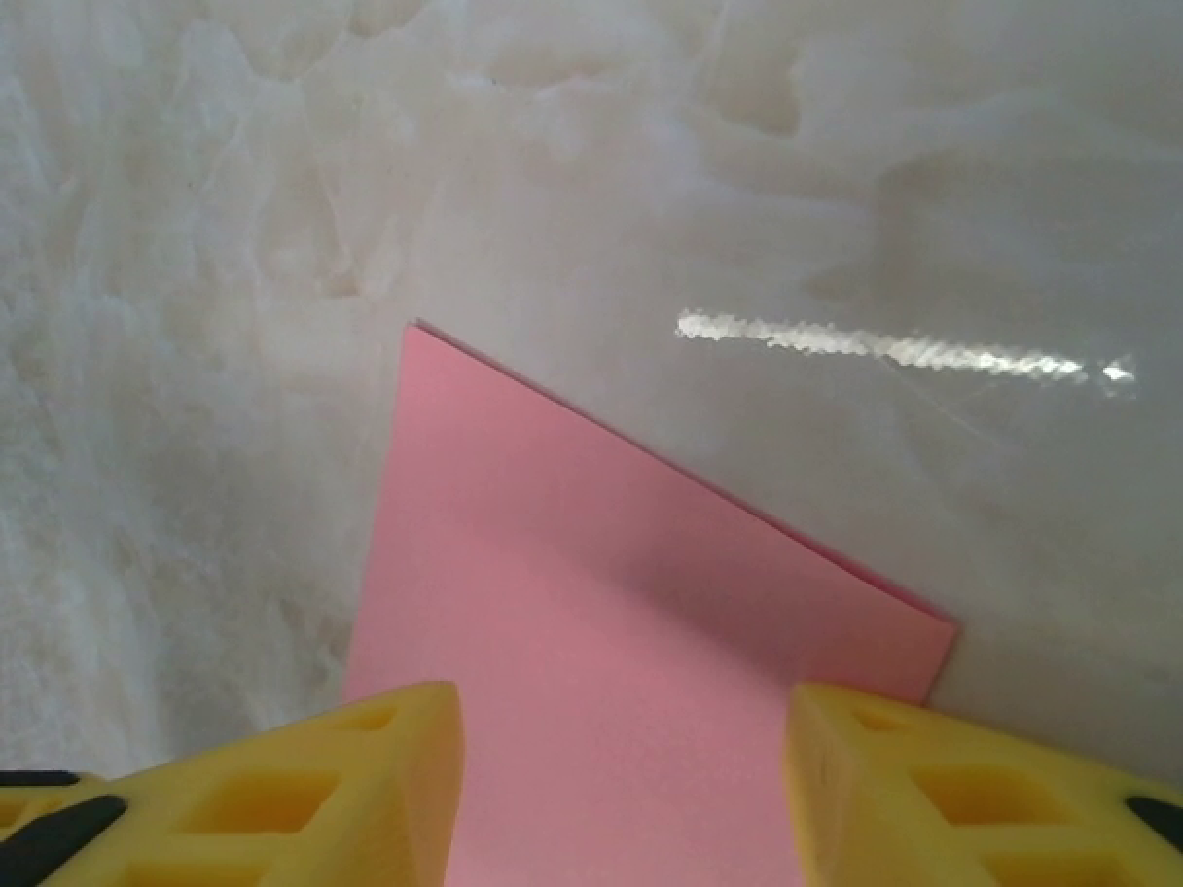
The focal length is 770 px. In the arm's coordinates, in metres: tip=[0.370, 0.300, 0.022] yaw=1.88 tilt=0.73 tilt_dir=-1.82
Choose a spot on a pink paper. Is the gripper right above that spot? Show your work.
Pink paper: pixel (625, 625)
Going straight down, the gripper lands at: (687, 681)
Gap right in the image ≈ -0.011 m
Gap up in the image ≈ 0.006 m
Image right, in the arm's axes = (cos(yaw), sin(yaw)) = (cos(1.88), sin(1.88)) = (-0.304, 0.953)
Image up, in the arm's axes = (-sin(yaw), cos(yaw)) = (-0.953, -0.304)
Move = gap right × image right + gap up × image up = -0.011 × (-0.304, 0.953) + 0.006 × (-0.953, -0.304) = (-0.002, -0.012) m
Goal = tip + move = (0.370, 0.300) + (-0.002, -0.012) = (0.368, 0.288) m
Distance to move = √((-0.002)² + (-0.012)²) = 0.012 m
Lined up (within 0.02 m)? 0.012 < 0.02, so yes
